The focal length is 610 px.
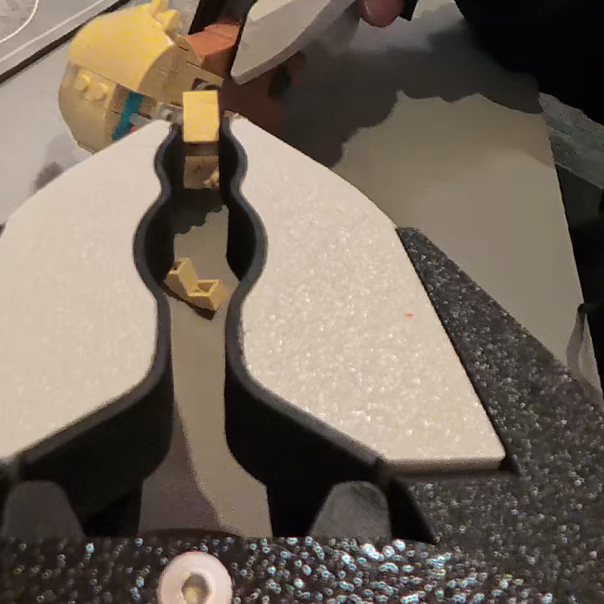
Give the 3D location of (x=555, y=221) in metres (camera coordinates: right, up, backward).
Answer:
(0.126, 0.047, -0.334)

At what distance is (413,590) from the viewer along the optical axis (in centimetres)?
5.7

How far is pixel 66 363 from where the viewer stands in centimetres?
7.2

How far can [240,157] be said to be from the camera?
109 mm

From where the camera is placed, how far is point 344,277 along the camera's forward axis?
8.8 centimetres

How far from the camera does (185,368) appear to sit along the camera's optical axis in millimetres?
191

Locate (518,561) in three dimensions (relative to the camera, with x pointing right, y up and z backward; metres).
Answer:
(0.018, -0.022, -0.064)

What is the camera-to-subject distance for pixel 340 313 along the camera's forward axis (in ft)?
0.273

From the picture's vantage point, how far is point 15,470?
0.206ft

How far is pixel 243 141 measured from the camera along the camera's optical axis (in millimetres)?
111

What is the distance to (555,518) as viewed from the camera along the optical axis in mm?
68
